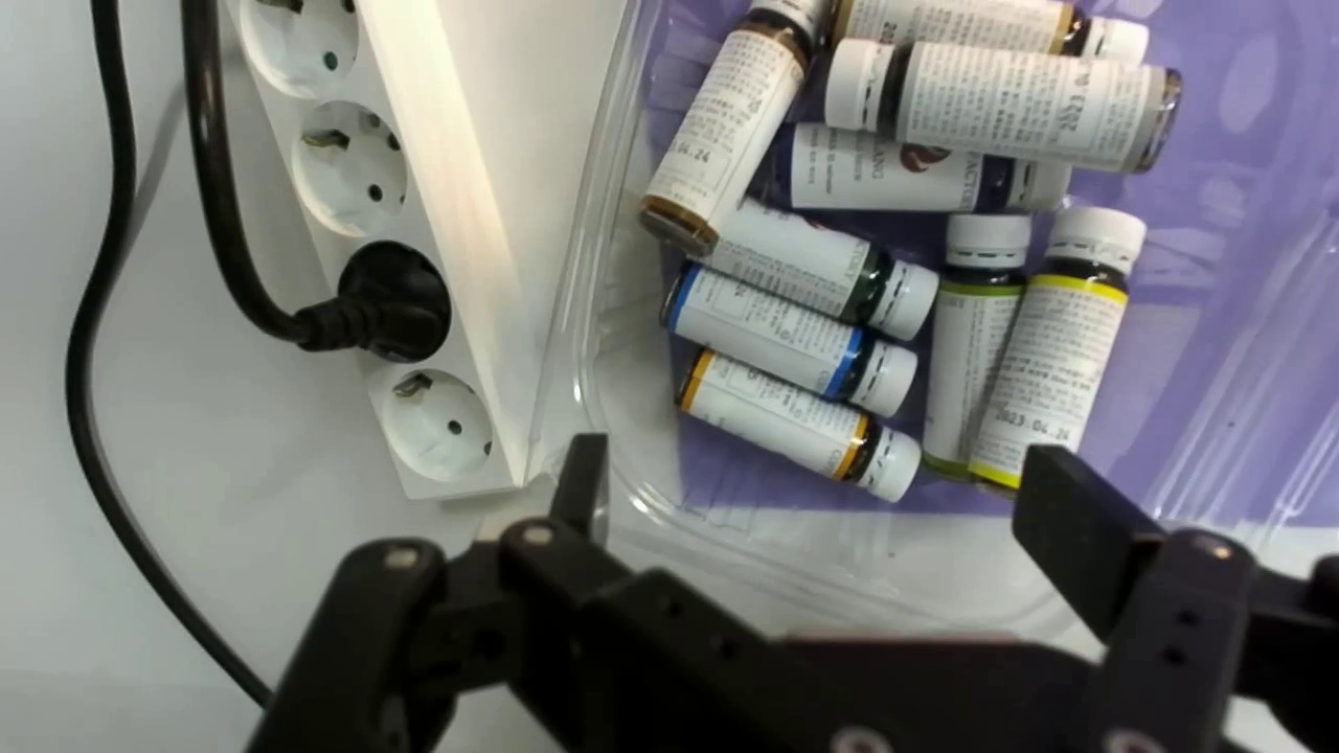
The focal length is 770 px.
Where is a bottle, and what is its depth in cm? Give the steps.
Pixel: (811, 430)
Opposite edges: (686, 380), (916, 472)
Apparent span = √((916 − 686)² + (472 − 380)²) = 248 px
True span ≈ 7.5 cm
Distance = focal length × true span / apparent span = 770 × 7.5 / 248 = 23.3 cm
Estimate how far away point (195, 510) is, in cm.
34.8
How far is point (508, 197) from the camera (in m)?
0.264
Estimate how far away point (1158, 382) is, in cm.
23.1
